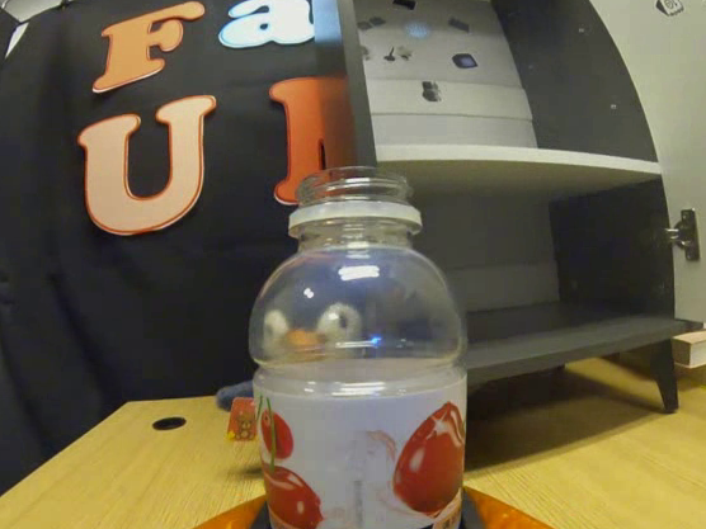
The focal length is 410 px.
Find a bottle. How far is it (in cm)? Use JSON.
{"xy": [357, 338], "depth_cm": 9.5}
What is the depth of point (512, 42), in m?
0.575
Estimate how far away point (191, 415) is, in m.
0.648
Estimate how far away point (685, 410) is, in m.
0.377
